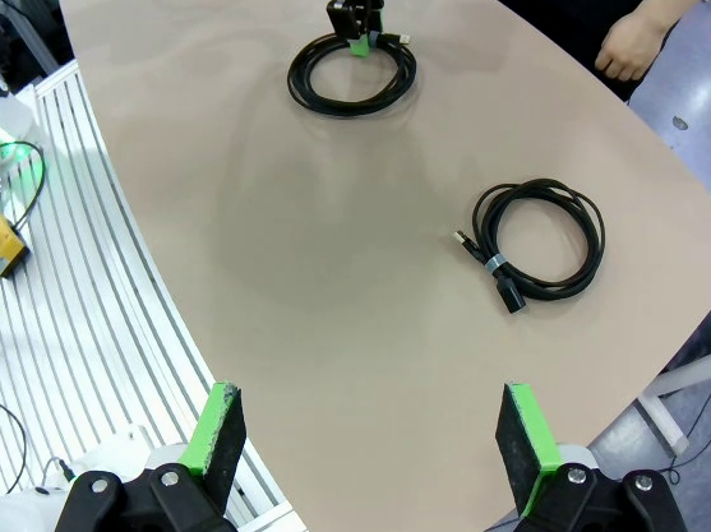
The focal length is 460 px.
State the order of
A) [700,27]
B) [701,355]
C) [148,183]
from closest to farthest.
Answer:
[148,183]
[701,355]
[700,27]

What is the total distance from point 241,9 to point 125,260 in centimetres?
42.6

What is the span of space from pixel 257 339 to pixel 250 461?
0.195 meters

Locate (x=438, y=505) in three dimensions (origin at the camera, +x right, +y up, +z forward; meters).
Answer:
(0.072, -0.208, 0.357)

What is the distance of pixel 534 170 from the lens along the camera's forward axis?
48.0 centimetres

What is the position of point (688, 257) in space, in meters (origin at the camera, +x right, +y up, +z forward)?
(0.384, 0.012, 0.430)

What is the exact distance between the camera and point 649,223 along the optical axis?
44.8 centimetres

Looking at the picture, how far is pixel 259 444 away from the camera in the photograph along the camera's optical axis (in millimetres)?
385

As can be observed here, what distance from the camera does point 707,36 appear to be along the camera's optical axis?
6.115 ft

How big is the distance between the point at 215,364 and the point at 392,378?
16.7cm

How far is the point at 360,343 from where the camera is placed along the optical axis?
16.43 inches

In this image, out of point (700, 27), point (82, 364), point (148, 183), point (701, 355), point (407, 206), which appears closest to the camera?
point (407, 206)

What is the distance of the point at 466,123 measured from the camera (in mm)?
509

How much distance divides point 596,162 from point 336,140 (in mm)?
308

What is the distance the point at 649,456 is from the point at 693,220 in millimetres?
1067

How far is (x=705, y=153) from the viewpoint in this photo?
1.557 m

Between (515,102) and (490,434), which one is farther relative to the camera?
(515,102)

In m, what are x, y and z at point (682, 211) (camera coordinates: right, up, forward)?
(0.394, 0.068, 0.452)

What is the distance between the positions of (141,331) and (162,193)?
8.41 inches

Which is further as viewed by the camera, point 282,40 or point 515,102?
point 282,40

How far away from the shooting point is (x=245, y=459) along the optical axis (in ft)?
1.693

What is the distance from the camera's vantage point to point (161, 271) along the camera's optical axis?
456 millimetres

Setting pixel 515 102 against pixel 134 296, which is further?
pixel 134 296
